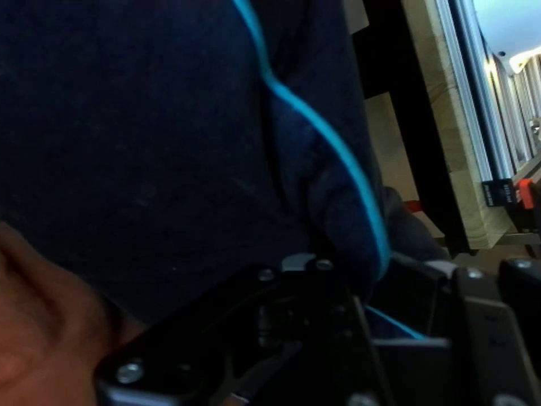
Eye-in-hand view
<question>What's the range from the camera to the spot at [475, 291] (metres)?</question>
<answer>0.115</answer>
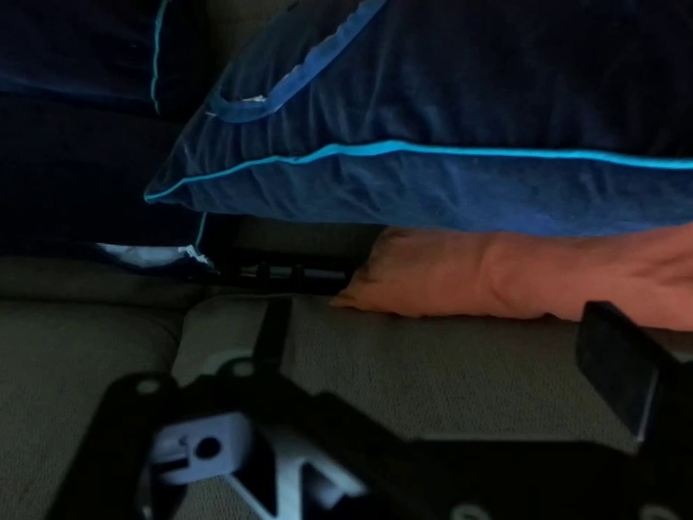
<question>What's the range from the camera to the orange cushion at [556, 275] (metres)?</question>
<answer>0.410</answer>
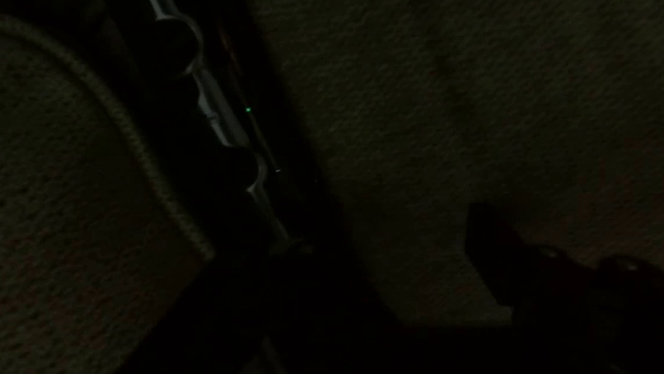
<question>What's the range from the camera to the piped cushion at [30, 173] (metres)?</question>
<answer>0.130</answer>
